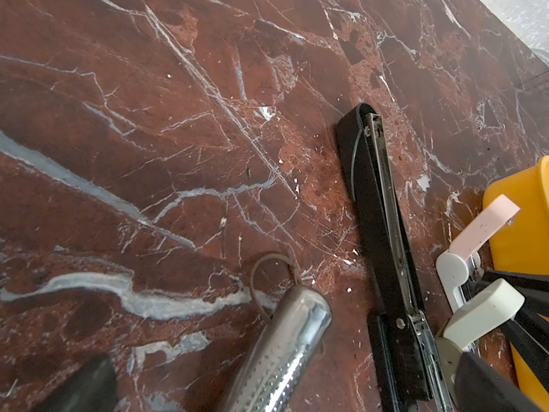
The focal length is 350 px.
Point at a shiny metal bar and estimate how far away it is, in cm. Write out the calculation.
Pixel: (257, 396)
Endpoints: (234, 380), (283, 408)
Size in pixels = sqrt((283 - 234)^2 + (408 - 380)^2) = 56 px
Actual size ≈ 2.4 cm
Distance from the camera = focal length * actual size / size in pixels = 350 * 2.4 / 56 = 15.0 cm
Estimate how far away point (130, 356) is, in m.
0.148
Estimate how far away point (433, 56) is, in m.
0.417
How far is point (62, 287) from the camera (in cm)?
14.1
